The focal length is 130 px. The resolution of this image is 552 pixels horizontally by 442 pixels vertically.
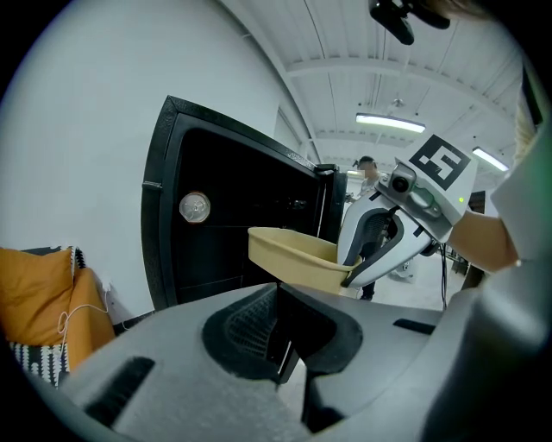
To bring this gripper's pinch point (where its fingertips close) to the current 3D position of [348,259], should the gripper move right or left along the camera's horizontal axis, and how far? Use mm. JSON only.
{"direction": "right", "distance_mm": 70}

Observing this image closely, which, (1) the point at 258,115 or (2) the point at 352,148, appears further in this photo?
(2) the point at 352,148

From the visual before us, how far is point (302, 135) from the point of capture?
272.7 centimetres

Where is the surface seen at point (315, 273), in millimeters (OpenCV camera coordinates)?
(43, 57, 133)

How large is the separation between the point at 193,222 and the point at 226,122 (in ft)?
0.574

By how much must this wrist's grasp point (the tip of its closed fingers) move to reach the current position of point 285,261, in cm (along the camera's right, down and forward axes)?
(0.4, -0.3, 4.8)

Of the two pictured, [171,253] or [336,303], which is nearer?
[336,303]

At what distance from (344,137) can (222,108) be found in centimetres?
296.0

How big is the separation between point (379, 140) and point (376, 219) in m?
3.597

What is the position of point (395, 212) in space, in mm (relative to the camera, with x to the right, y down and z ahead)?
(135, -9, 116)

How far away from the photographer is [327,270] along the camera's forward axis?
12.5cm

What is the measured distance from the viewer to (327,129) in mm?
2657

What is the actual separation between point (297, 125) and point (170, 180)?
3.039 m

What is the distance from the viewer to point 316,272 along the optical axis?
0.132 m

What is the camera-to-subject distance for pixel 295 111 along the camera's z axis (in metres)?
2.023

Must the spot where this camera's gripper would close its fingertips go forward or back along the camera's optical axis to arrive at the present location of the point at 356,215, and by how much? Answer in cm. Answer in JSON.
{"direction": "forward", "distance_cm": 2.9}

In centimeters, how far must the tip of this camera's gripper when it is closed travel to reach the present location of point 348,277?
6.7

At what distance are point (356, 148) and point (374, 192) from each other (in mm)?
3978

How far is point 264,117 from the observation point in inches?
52.20

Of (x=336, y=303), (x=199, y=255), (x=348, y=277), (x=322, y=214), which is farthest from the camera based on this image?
(x=199, y=255)

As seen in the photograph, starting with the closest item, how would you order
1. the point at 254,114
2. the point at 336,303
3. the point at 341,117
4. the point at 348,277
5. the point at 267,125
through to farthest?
the point at 336,303
the point at 348,277
the point at 254,114
the point at 267,125
the point at 341,117

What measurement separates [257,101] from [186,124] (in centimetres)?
159.4

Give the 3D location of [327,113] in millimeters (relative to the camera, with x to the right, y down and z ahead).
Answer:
(1038, -2158, 2066)

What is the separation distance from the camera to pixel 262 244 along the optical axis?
184mm

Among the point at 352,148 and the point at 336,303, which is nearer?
the point at 336,303

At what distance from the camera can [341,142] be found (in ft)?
9.314

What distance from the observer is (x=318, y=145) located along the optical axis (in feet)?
10.622
